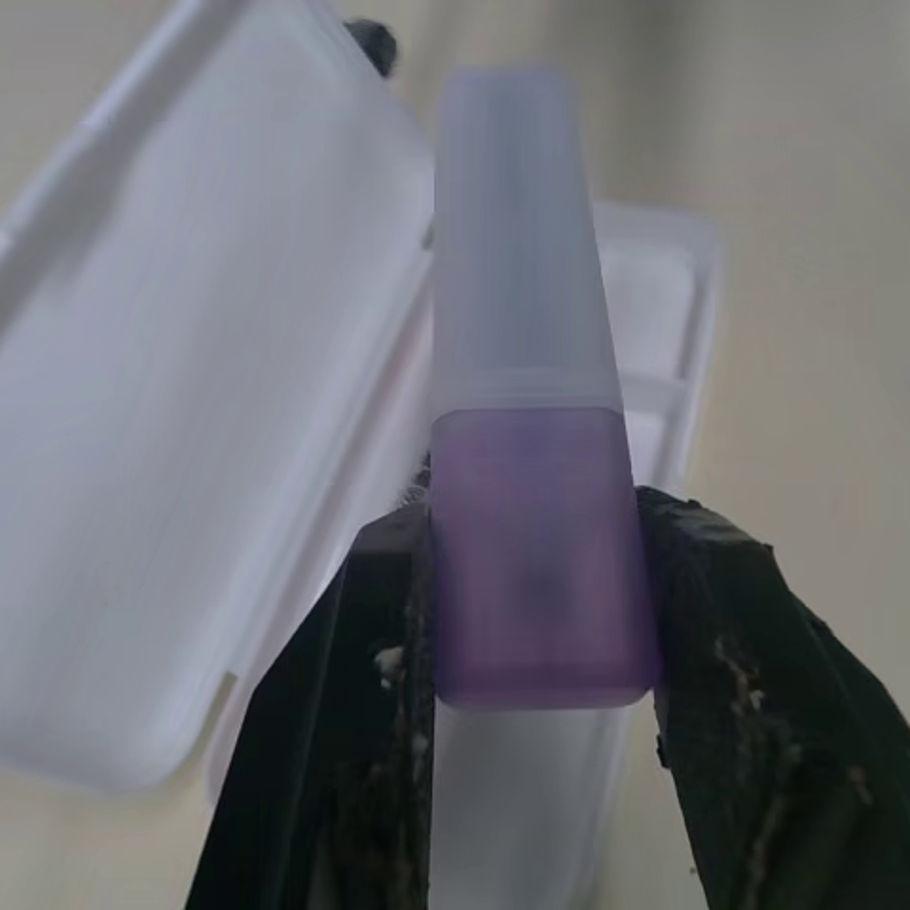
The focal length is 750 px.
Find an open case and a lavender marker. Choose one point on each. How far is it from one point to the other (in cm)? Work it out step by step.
Open case: at (133, 493), depth ~ 15.8 cm
Lavender marker: at (531, 493), depth ~ 9.6 cm
Offset in the image plane ~ 8.0 cm
Depth offset = 15.8 - 9.6 = 6.2 cm
Distance = sqrt(offset in the image plane**2 + depth offset**2) = sqrt(8.0**2 + 6.2**2) = 10.1 cm
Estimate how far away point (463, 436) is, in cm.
10.2
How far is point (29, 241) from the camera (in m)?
0.137
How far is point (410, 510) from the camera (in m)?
0.099
